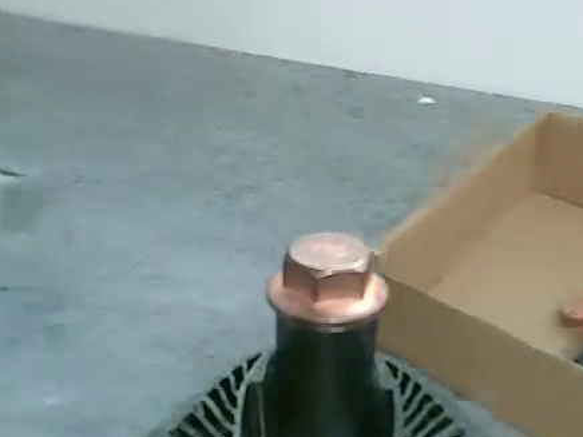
For this image, determine the depth of the box near (x=516, y=364).
Answer:
about 7.8 in
Estimate, in the real 3D scene, the distance from the box near (x=516, y=364) to pixel (x=353, y=115).
Answer:
about 10.6 in
I wonder if pixel (x=202, y=374) is further away from the camera than pixel (x=48, y=75). True or false?
Answer:
false
How much further from the camera does pixel (x=218, y=103) appear to be than pixel (x=397, y=333)?
Answer:
about 9.0 in
Work out how far pixel (x=268, y=4) is from the camera's viewpoint.
Answer:
about 20.1 in
